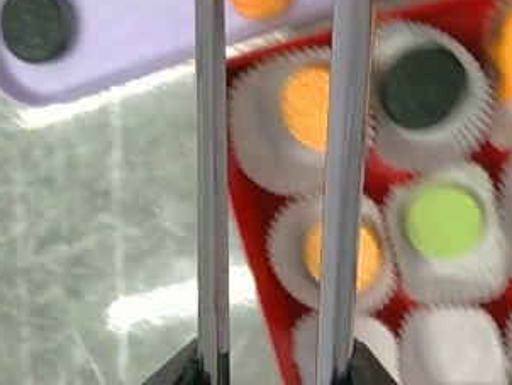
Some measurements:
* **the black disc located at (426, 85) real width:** 4.6 cm
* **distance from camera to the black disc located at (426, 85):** 36.0 cm
